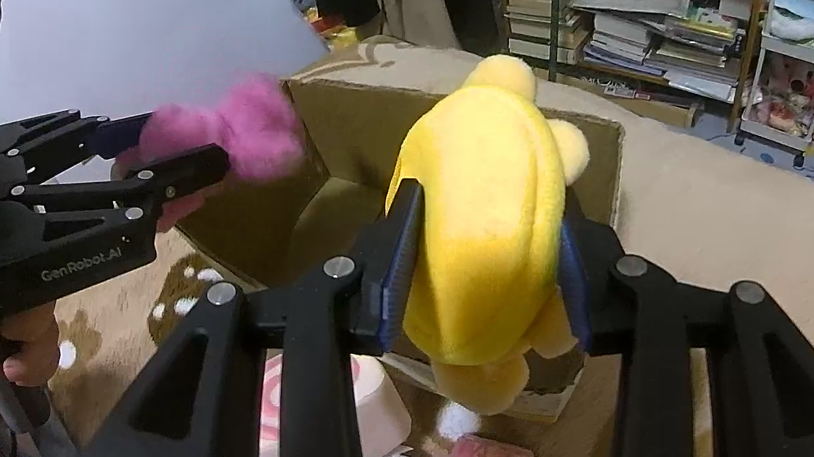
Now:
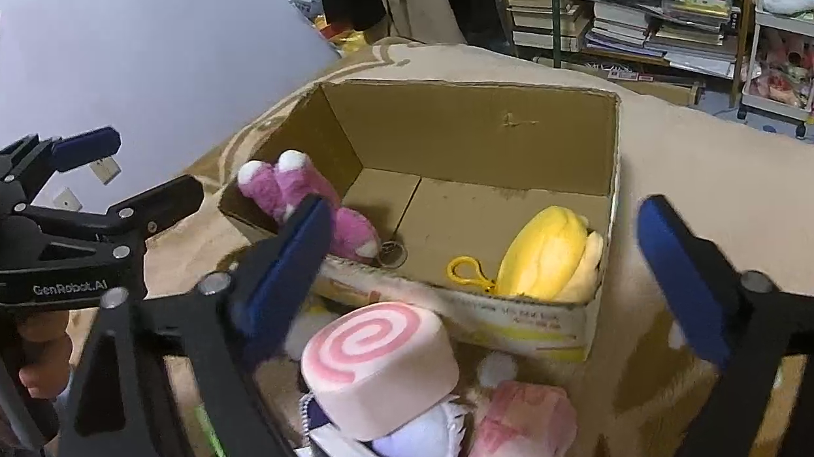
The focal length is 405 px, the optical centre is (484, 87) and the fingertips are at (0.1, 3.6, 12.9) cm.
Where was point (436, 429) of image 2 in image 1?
out of view
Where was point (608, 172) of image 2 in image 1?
[606, 207]
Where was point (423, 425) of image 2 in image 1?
out of view
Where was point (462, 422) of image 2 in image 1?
out of view
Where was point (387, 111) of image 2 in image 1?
[357, 119]
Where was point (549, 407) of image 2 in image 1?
out of view
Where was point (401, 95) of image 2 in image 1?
[373, 101]
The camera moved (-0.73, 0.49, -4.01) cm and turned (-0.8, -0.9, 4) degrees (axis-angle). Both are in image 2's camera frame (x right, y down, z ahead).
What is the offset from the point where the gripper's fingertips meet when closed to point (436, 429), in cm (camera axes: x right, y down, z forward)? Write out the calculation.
Match in image 1: out of view, so can't triangulate
Depth by eye: about 16.2 cm
Right of the camera: about -2.7 cm
Down from the camera: about 18.9 cm
Offset = (right, down, depth) - fingertips = (-2.7, 18.9, 16.2) - (0.1, 3.6, 12.9) = (-2.8, 15.3, 3.3) cm
Between the fingers? no
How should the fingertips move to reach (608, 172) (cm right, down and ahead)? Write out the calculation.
Match in image 1: (606, 207)
Lens distortion: too large to triangulate
Depth by eye: about 28.5 cm
Right of the camera: about 9.2 cm
Down from the camera: about 6.3 cm
Offset = (right, down, depth) - fingertips = (9.2, 6.3, 28.5) - (0.1, 3.6, 12.9) = (9.1, 2.7, 15.6) cm
Between the fingers? no
